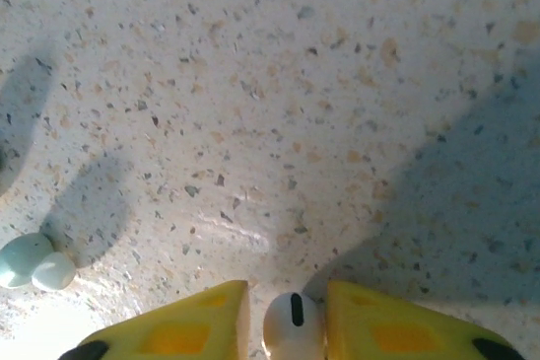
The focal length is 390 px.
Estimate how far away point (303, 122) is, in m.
0.09
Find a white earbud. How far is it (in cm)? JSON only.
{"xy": [294, 325], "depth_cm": 9.0}
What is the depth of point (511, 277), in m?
0.08
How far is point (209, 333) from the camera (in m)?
0.07
